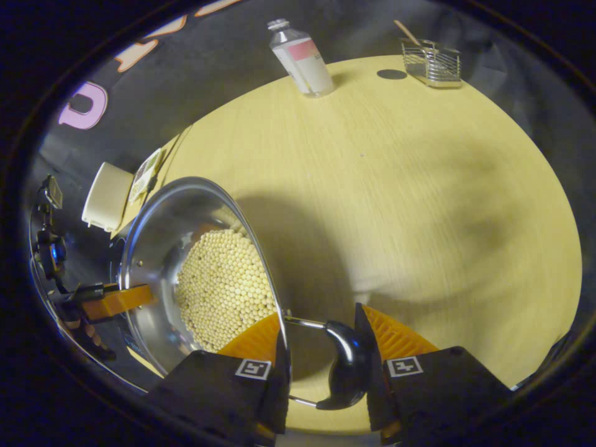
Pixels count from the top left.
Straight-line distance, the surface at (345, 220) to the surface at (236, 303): 15 cm.
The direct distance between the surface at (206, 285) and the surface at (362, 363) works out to 21 cm.
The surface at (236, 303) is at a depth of 19 cm.
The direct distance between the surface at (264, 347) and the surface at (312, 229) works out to 14 cm.
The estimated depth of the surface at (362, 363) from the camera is 8 cm.
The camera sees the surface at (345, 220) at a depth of 19 cm.
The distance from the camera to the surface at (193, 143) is 39 cm.
